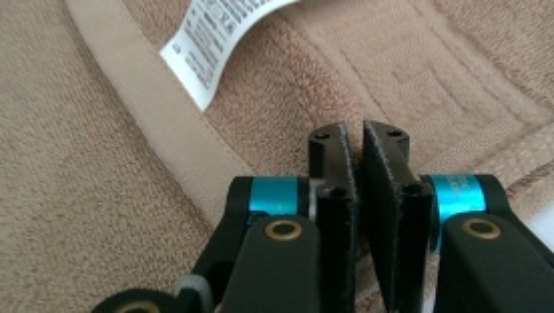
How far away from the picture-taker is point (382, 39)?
0.131 meters

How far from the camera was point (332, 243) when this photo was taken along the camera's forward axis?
80 mm

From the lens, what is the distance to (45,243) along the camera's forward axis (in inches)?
4.16

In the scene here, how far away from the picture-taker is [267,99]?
0.402ft

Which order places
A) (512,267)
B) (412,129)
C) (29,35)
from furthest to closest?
(29,35) > (412,129) > (512,267)

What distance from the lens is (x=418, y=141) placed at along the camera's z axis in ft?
0.356

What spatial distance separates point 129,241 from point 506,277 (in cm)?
7.9

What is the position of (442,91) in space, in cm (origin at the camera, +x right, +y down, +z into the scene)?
(4.6, -1.8, 11.8)

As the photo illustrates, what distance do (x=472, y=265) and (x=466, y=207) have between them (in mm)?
19

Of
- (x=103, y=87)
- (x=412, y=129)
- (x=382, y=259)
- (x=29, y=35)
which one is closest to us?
(x=382, y=259)

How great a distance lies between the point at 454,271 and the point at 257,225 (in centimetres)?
3.2

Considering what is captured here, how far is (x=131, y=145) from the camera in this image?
0.405 feet

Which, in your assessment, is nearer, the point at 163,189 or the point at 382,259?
the point at 382,259

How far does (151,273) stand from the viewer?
0.098 metres

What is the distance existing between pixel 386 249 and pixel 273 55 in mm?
68

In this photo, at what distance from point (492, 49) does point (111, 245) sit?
11.7 cm

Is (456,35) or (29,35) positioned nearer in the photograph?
(456,35)

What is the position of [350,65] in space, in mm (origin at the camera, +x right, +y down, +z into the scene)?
(21, -26, 125)

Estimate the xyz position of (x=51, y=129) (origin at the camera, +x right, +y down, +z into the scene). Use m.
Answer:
(-0.066, -0.008, 0.132)

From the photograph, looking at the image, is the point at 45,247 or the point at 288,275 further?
the point at 45,247

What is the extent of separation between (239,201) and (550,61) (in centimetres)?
9.7

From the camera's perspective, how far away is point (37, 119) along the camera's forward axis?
0.135 m

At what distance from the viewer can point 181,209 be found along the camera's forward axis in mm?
106
